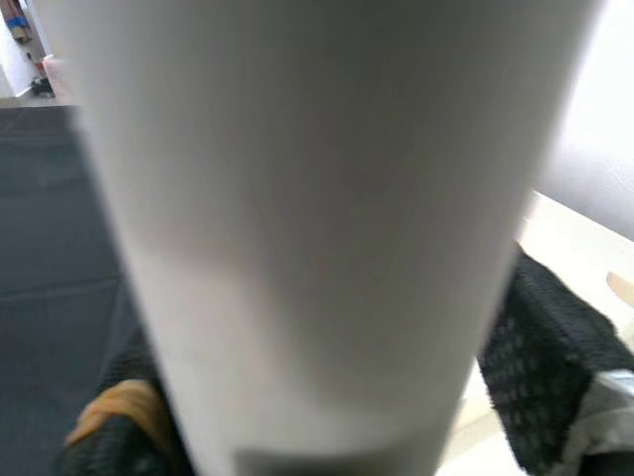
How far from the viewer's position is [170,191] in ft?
0.157

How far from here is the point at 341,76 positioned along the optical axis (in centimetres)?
4.2

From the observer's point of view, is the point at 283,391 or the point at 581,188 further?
the point at 581,188

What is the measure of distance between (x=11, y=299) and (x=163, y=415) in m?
0.355

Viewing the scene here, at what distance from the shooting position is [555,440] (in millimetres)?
61

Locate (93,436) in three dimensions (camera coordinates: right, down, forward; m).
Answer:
(-0.036, 0.033, 0.062)

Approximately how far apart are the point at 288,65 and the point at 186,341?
4.3 cm

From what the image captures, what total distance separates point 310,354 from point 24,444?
273mm

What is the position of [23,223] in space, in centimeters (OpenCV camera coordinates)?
(-32.0, -0.6, 42.4)

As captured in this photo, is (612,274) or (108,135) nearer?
(108,135)

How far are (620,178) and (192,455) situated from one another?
491 millimetres

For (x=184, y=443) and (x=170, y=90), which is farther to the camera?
(x=184, y=443)

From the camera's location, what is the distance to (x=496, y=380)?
71 mm

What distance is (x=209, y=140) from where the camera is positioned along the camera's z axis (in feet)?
0.146

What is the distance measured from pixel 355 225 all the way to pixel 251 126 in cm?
1.7

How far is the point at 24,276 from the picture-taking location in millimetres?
357

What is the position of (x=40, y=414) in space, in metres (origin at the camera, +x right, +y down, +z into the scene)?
(-0.179, 0.118, 0.251)

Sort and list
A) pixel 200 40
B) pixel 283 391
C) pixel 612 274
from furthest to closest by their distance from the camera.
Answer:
pixel 612 274 > pixel 283 391 > pixel 200 40

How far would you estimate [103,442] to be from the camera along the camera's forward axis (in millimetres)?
61

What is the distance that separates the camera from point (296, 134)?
0.145ft

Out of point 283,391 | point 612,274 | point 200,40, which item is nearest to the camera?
point 200,40

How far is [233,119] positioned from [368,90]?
0.049 ft

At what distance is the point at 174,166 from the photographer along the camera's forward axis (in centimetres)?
4.6
